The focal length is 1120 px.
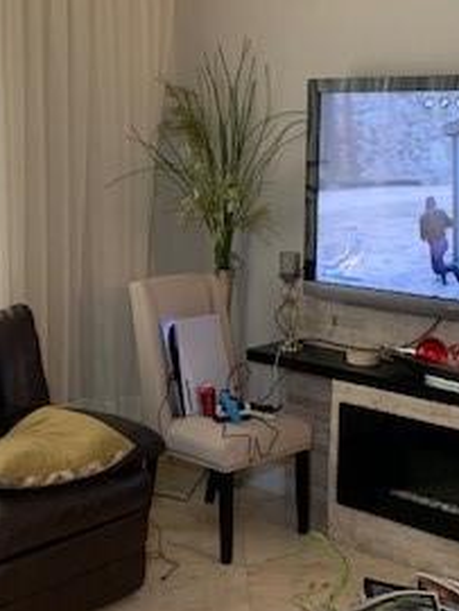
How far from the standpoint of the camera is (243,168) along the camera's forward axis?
4.75 meters

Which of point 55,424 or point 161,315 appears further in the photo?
point 161,315

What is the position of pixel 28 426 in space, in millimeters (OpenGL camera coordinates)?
(-646, -389, -3619)

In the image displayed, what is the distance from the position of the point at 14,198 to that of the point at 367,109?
140 cm

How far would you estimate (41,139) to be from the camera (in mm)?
4449

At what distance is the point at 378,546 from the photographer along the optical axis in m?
4.13

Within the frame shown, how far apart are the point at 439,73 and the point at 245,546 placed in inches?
74.9

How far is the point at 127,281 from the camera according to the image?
4881mm

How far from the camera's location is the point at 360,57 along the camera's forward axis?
4.34 meters

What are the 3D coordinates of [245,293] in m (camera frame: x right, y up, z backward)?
(0.07, 0.05, -4.90)

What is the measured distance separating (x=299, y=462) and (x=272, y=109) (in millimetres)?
1484

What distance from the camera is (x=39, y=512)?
3306 millimetres

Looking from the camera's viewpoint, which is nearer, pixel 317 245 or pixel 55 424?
pixel 55 424

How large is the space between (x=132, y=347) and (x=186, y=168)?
821mm

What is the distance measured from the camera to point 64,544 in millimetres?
3400

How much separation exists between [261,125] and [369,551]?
1817 millimetres

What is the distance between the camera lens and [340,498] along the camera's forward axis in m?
4.23

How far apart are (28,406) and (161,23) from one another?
6.19 ft

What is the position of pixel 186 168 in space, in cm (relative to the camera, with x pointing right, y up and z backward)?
(-18, 57, -467)

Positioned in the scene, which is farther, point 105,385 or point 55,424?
point 105,385

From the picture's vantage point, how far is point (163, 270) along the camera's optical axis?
5.17 meters
